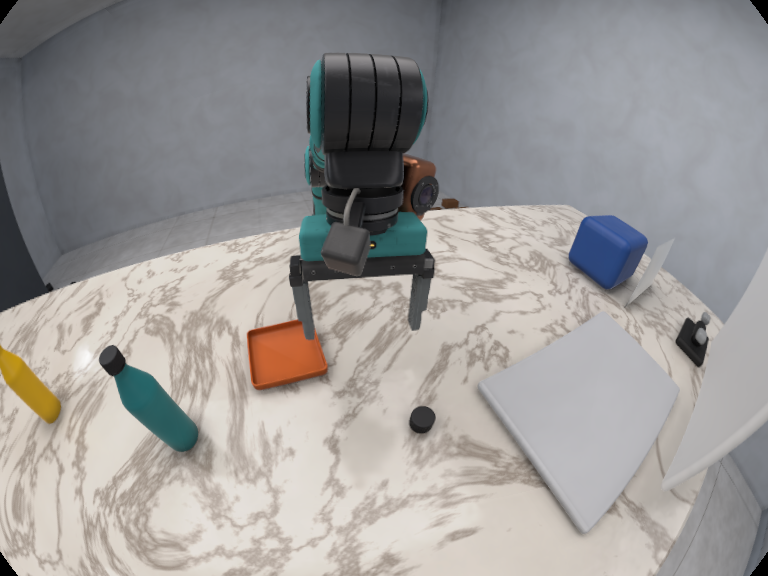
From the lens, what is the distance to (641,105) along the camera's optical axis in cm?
115.3

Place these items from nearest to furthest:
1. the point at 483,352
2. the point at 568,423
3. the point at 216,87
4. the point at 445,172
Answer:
the point at 568,423 → the point at 483,352 → the point at 216,87 → the point at 445,172

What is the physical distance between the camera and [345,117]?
0.159 m

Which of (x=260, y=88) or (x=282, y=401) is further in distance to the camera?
(x=260, y=88)

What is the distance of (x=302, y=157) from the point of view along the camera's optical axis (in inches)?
133.89

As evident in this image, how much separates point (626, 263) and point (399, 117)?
85.0 centimetres

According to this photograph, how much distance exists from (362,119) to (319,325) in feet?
1.407

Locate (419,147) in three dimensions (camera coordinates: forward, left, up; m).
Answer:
(3.976, -0.553, 2.187)

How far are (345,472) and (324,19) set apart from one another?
4157mm

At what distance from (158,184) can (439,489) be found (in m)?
4.192

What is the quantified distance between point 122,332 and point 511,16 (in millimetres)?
3877

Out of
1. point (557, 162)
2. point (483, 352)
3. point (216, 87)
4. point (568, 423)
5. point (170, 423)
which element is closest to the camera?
point (170, 423)

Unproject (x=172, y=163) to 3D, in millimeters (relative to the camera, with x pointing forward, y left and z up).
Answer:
(2632, 2711, 1596)

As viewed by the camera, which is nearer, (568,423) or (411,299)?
(411,299)

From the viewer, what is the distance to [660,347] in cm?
50.1

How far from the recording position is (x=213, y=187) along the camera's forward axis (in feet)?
10.153

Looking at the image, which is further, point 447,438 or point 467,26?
point 467,26

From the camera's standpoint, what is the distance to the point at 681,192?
1106 mm

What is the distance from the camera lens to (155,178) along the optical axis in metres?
2.614

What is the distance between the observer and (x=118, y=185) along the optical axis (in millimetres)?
2361

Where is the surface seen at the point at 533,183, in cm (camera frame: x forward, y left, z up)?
(246.5, -153.5, 107.3)

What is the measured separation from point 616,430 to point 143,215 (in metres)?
4.636

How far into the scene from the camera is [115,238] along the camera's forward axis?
258.7 centimetres
